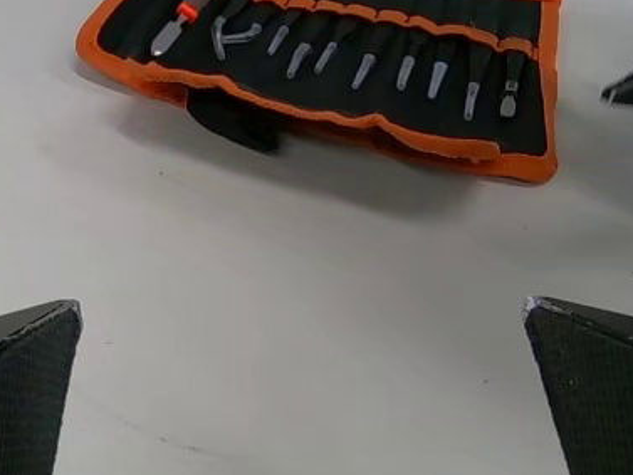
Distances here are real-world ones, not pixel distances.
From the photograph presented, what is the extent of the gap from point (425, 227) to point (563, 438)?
15.9 cm

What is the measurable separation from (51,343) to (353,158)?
0.655ft

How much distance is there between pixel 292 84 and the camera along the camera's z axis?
0.931ft

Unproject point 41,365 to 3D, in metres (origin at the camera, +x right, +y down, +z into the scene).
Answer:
(-0.035, 0.016, 0.081)

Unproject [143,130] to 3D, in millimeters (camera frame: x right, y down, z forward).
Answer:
(-73, -45, 271)

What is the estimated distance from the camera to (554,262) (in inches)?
9.76

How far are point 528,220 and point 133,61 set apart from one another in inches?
6.82

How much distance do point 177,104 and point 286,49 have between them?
5.8 centimetres

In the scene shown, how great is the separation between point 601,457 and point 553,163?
0.684 feet

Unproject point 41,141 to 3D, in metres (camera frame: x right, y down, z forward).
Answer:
(-0.112, -0.039, 0.259)

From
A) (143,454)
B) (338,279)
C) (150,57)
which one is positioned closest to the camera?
(143,454)

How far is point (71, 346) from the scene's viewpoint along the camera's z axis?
9.6 cm

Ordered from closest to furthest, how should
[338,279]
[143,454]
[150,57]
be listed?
[143,454], [338,279], [150,57]

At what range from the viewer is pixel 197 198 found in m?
0.25

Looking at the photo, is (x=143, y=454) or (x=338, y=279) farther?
(x=338, y=279)

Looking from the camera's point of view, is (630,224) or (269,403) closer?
(269,403)

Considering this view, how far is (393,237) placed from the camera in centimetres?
24.6

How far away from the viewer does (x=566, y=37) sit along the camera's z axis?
36.2 cm

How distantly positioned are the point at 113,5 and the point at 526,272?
0.21 metres

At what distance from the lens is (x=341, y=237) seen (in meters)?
0.24

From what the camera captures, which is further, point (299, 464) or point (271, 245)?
point (271, 245)

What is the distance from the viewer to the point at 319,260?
9.18 inches

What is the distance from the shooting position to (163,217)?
238 mm
